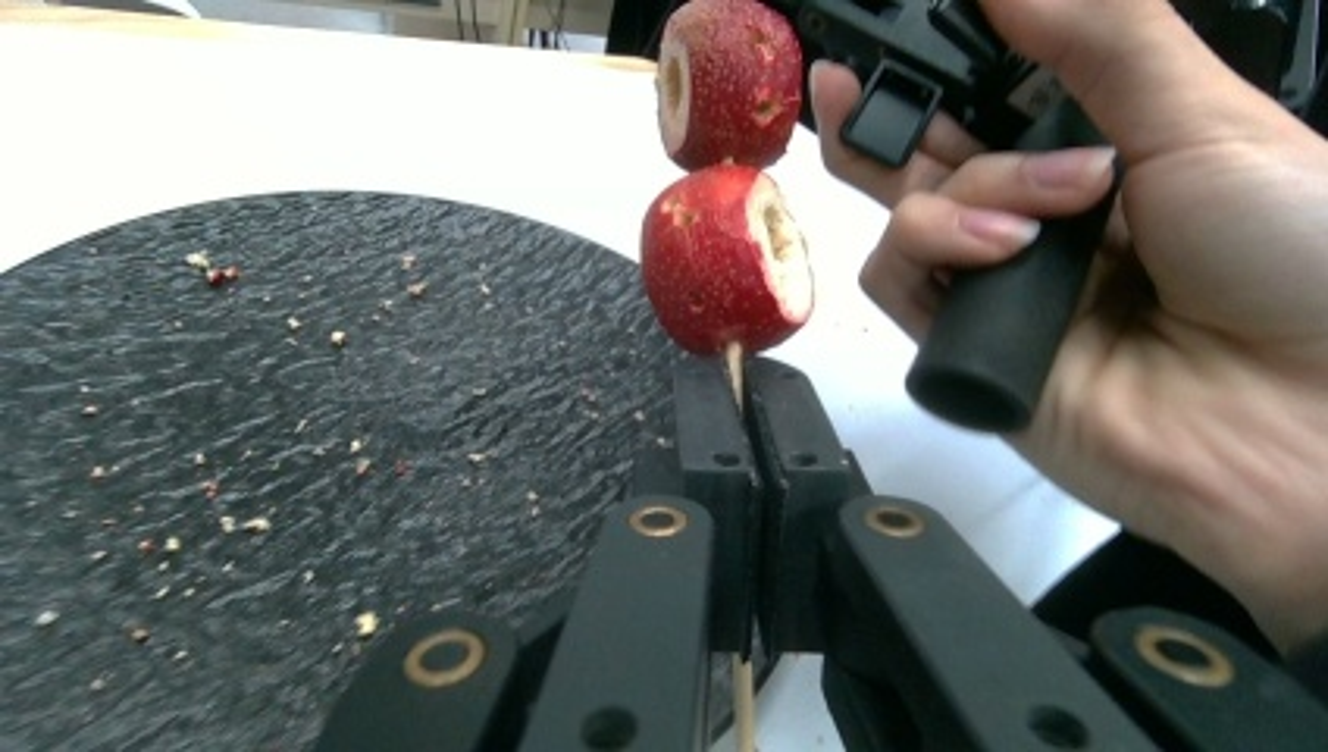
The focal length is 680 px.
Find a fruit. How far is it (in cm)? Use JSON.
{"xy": [731, 54], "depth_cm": 9.9}
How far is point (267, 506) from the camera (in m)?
0.15
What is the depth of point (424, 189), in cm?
29.7
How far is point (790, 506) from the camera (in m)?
0.08
